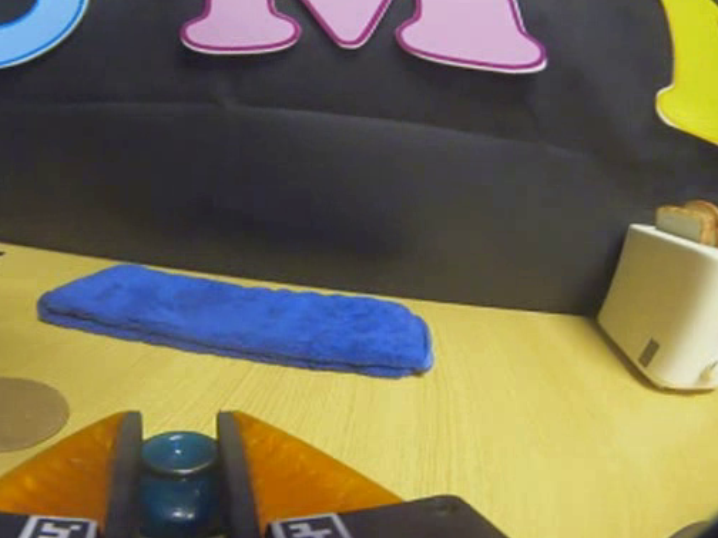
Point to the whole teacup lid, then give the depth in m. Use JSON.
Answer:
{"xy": [180, 487], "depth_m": 0.099}

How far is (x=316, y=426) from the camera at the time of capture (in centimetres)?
25.2

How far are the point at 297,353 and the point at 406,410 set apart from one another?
0.332 feet

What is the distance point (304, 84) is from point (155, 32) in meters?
0.17

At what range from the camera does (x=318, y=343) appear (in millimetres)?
338

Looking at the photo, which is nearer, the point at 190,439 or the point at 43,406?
the point at 190,439

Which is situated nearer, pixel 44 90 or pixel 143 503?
pixel 143 503

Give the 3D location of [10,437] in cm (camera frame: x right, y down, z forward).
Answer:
(-17.5, 10.9, 15.7)

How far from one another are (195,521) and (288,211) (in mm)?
402

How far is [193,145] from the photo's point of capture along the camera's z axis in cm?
42.5

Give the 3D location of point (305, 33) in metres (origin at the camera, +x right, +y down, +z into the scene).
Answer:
(-0.026, -0.268, 0.374)

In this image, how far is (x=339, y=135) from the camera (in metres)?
0.43

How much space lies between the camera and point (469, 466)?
9.12 inches

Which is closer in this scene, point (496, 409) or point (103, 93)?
point (496, 409)

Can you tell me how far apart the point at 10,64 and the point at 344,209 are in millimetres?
467

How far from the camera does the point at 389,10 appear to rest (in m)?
0.37

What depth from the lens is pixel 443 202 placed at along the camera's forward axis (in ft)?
1.51

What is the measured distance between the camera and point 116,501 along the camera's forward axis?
7.0cm
